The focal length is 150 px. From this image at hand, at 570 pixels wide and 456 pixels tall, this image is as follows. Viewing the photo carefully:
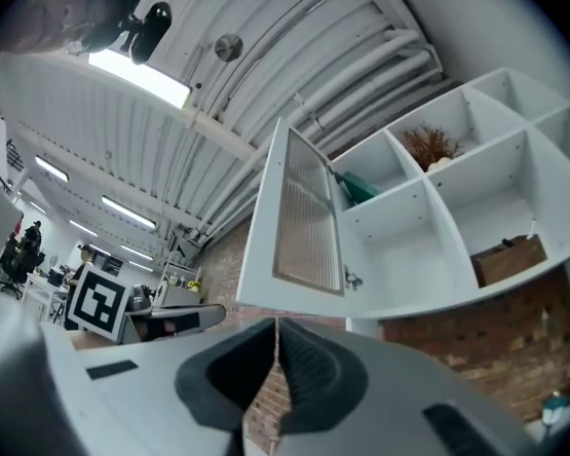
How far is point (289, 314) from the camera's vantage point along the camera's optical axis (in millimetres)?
831

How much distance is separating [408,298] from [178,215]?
3379mm

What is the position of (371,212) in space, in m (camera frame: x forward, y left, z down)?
(0.475, -0.281, -0.054)

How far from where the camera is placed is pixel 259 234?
243 mm

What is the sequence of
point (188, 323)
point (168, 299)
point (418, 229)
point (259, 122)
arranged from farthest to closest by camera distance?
point (168, 299), point (259, 122), point (418, 229), point (188, 323)

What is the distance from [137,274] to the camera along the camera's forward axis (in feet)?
13.47

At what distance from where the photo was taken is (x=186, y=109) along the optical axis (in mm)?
1123

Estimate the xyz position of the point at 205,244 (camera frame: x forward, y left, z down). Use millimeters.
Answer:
(3283, 1810, 375)

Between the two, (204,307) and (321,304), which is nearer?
(204,307)

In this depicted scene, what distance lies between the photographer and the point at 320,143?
1.20m

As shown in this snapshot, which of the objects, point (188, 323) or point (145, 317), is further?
point (188, 323)

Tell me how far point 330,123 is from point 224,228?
81.60 inches

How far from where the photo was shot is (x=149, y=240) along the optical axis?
3.74m

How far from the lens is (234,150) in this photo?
4.841 feet

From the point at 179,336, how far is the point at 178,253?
3.63m

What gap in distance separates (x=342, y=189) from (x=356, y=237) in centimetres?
22.9

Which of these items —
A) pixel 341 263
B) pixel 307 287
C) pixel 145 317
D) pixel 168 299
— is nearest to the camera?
pixel 145 317

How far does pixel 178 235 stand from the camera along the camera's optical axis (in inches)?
120.61

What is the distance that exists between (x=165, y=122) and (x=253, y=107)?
1055 mm

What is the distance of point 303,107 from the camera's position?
97.0 cm

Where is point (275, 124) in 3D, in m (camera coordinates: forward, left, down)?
(1.426, 0.083, -1.048)

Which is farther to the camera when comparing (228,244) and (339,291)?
(228,244)

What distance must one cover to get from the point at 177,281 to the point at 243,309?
1465mm
